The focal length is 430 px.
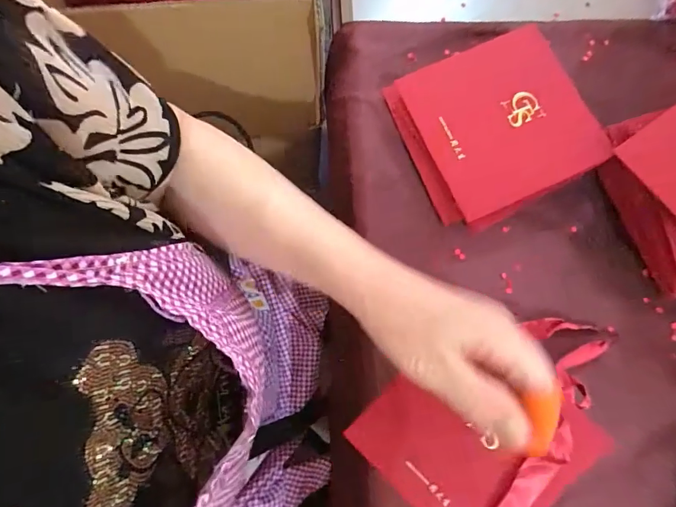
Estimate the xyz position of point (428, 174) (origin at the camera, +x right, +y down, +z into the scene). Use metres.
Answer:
(0.080, -0.069, 0.374)

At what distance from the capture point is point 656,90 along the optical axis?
1.402 feet

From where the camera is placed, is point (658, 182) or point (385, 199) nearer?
point (658, 182)

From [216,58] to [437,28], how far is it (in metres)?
0.249

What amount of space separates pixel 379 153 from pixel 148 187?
0.226m

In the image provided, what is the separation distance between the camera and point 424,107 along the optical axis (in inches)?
14.64

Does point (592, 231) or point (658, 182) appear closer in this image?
point (658, 182)

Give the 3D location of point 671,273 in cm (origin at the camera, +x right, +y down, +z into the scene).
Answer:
(28.9, 1.8, 36.9)

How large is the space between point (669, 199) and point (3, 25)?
420mm

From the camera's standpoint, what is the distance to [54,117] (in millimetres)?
196

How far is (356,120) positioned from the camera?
0.416 meters

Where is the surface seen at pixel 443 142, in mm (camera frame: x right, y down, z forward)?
(90, -95, 364)

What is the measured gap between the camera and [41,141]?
189 millimetres

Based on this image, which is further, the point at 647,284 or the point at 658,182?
the point at 647,284

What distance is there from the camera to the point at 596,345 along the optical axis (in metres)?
0.355

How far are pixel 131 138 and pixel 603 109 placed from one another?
1.432 feet

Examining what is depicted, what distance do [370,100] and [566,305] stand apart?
0.852 ft

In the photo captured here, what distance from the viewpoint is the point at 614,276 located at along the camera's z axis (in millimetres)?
378

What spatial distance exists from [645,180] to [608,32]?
19.2cm

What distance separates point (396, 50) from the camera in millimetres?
415

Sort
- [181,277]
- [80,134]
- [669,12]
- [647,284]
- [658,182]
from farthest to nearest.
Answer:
[669,12] → [647,284] → [658,182] → [181,277] → [80,134]

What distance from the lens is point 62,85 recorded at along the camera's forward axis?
19.5 cm

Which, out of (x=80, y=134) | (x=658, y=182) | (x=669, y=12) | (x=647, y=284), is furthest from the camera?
(x=669, y=12)
